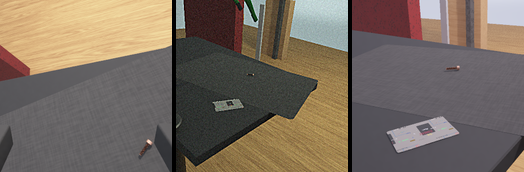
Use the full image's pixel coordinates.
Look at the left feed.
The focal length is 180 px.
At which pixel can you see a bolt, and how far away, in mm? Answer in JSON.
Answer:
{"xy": [143, 149], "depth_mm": 305}

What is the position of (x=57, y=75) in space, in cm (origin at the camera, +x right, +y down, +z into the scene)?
(-6.6, -2.4, 40.1)

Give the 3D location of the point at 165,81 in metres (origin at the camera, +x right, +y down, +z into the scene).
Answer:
(0.144, -0.010, 0.338)

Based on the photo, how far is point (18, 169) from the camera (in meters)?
0.352

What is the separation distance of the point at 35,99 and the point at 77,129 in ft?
0.382

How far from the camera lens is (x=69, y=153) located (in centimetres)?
33.8

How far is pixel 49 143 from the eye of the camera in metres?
0.354

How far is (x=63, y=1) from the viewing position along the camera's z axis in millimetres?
1671

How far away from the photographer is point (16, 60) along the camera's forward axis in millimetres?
1320

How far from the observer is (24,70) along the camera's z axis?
4.620ft

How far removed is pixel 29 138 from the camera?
1.207 ft

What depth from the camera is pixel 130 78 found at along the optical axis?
14.03 inches
